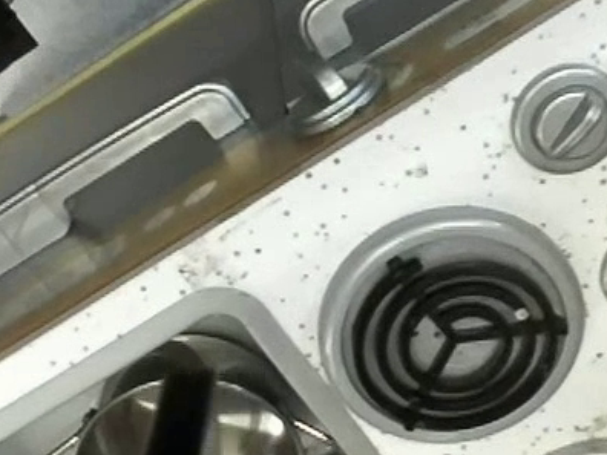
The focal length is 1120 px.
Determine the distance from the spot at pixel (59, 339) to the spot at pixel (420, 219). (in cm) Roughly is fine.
about 19 cm
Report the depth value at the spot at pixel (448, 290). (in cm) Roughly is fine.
about 56 cm
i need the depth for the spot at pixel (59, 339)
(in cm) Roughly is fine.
about 57 cm
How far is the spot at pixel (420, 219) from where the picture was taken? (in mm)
about 548 mm
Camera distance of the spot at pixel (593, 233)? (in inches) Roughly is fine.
about 22 in
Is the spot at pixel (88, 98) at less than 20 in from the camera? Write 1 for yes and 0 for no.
0
